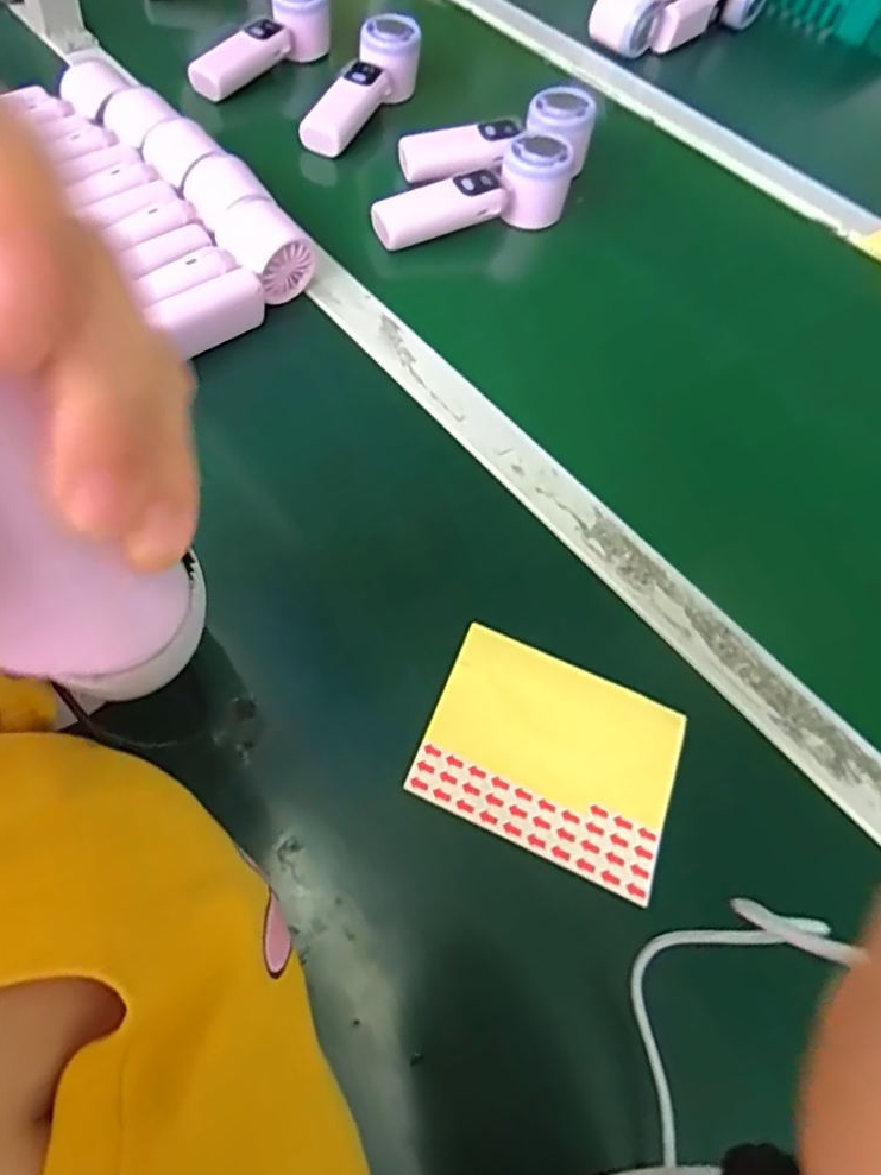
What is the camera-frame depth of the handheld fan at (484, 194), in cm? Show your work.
Edges: (371, 207), (573, 177)
Real size across the line of sight ≈ 16.7 cm
Apparent size = √((573 − 371)² + (207 − 177)²) = 204 px
Focal length ≈ 710 px
Distance = focal length × real size / apparent size = 710 × 16.7 / 204 = 58.1 cm
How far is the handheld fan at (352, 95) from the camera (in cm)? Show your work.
Edges: (412, 17), (322, 158)
Real size across the line of sight ≈ 15.7 cm
Apparent size = √((412 − 322)² + (158 − 17)²) = 167 px
Distance = focal length × real size / apparent size = 710 × 15.7 / 167 = 66.7 cm
